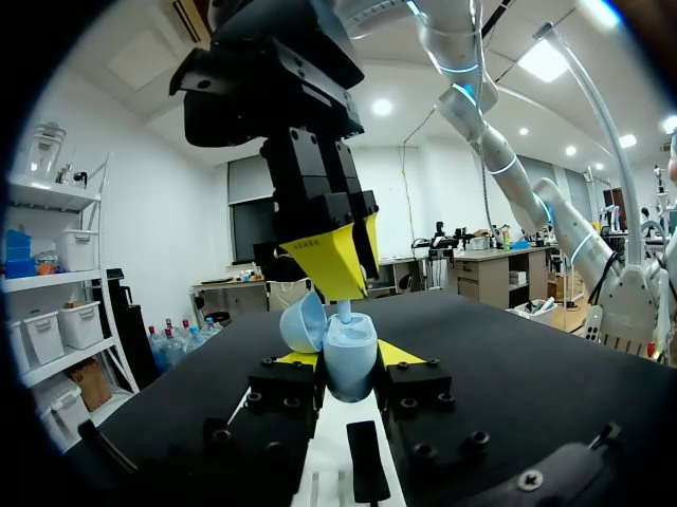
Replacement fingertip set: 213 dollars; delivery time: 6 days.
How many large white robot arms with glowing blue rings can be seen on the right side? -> One
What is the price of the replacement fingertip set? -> 213 dollars
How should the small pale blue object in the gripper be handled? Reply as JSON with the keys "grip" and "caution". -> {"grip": "Hold it gently by its sides with light, even pressure", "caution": "Its smooth surface may slip, so move slowly and avoid squeezing or twisting it hard"}
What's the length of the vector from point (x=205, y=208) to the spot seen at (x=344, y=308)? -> 3.315 meters
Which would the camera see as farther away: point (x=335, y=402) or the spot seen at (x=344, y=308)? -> point (x=335, y=402)
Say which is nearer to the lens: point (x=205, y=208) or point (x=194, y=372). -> point (x=194, y=372)
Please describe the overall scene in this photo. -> A black gripper with yellow fingertips is working over a dark tabletop, with a small pale blue object between the grippers in the foreground. Behind it is a bright, white-walled lab with a white arm with glowing blue rings, desks and equipment. White shelves holding bins stand on the left.
